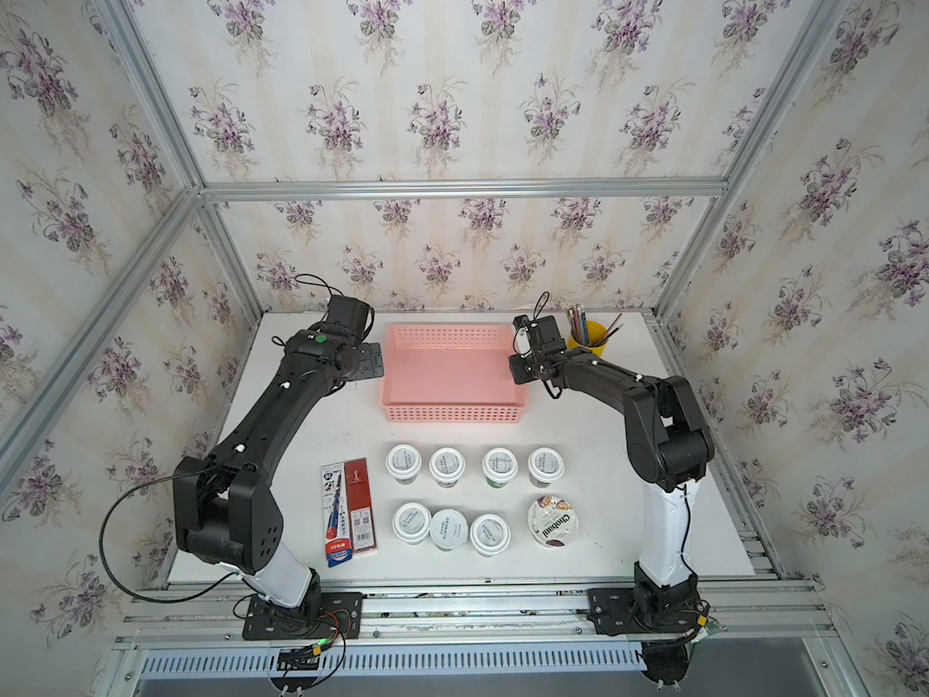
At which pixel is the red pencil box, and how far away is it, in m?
(360, 507), 0.860 m
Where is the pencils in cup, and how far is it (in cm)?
(573, 312), 99.4 cm
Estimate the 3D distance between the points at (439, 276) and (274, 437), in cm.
72.6
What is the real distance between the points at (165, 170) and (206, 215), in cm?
13.1
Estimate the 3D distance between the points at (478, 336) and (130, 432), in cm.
77.6
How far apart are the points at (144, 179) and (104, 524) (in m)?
0.694
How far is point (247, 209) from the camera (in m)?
1.017
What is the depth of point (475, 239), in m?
1.106
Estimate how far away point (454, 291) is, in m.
1.220
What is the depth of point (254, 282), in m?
1.177
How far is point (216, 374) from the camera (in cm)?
107.1
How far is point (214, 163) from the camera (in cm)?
92.6
